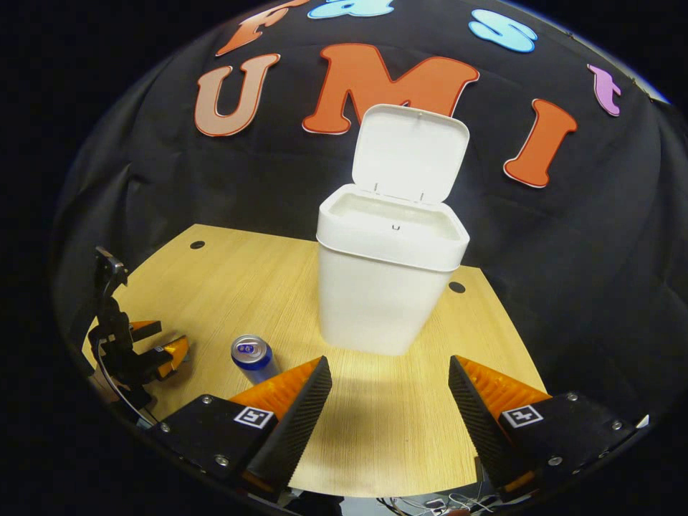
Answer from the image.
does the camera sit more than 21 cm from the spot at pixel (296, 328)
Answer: yes
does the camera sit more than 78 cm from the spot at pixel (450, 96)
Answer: no
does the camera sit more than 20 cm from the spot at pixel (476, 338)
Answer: yes
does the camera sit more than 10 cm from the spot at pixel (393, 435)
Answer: yes
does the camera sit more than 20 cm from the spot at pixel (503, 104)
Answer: yes
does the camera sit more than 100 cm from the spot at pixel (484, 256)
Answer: no
